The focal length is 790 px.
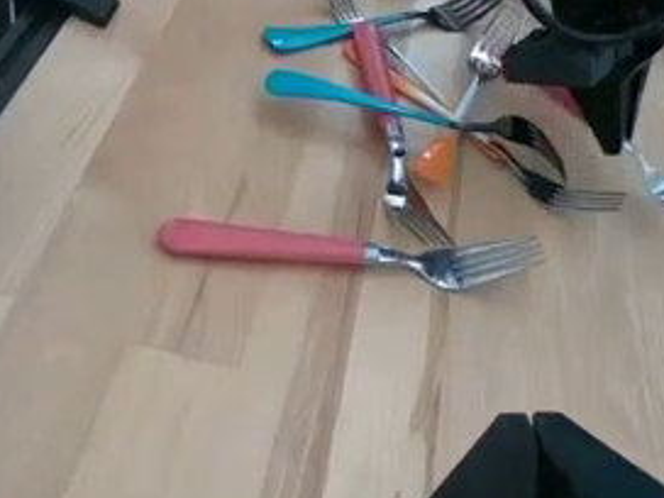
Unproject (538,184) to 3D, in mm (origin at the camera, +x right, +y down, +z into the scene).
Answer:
(130, -41, 487)

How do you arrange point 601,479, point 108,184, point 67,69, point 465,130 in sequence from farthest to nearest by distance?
point 465,130 → point 67,69 → point 108,184 → point 601,479

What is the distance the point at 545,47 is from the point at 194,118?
19.3cm

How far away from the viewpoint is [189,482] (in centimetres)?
31.2

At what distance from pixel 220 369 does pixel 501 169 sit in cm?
23.4

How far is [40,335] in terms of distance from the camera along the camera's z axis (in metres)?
0.334

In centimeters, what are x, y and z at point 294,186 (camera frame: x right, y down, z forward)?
(-1.8, -3.2, 42.8)

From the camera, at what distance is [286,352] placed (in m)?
0.362

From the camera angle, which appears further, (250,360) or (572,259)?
(572,259)

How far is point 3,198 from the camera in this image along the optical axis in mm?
371

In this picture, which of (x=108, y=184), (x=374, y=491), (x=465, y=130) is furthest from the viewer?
(x=465, y=130)

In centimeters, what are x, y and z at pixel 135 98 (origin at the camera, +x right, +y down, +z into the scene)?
(-9.9, -7.7, 43.4)

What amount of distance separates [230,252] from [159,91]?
0.111 metres

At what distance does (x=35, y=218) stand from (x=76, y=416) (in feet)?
0.321

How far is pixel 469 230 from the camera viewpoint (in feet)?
1.472

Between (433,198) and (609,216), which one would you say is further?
(609,216)

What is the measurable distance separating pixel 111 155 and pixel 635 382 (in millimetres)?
296

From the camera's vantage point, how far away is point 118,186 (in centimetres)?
39.4

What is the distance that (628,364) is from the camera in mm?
420

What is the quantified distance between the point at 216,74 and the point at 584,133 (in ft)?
0.836

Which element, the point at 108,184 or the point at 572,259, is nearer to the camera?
the point at 108,184

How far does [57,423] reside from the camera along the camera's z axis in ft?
1.030

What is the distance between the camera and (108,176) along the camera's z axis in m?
0.396
